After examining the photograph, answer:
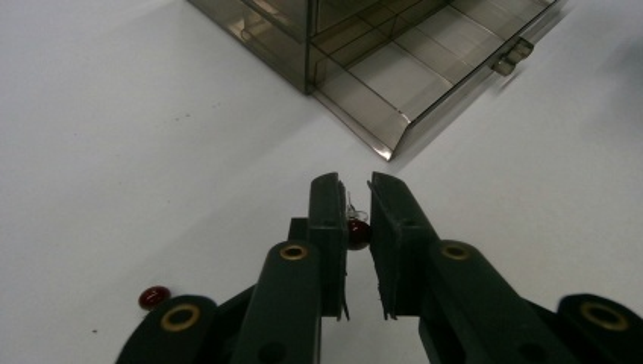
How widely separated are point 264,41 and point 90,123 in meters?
0.105

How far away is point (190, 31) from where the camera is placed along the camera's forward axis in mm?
219

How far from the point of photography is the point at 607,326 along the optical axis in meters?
0.052

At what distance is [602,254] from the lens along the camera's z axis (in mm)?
161

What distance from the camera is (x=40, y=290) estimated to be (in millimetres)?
133

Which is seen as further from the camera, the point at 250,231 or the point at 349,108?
the point at 349,108

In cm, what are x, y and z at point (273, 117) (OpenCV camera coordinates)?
(-2.7, -3.7, 18.7)

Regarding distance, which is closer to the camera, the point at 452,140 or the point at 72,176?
the point at 72,176

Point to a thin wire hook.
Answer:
(354,216)

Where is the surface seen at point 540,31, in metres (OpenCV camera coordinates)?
(0.169, -0.117, 0.253)

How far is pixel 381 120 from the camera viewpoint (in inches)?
6.84

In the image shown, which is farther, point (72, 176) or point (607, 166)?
point (607, 166)

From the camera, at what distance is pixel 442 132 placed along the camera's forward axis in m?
0.192

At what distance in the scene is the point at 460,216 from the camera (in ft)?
0.542

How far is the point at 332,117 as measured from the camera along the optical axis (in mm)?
191

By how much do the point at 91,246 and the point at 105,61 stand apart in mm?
120

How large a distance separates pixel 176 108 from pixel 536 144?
0.209 metres

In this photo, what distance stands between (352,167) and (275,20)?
86 mm
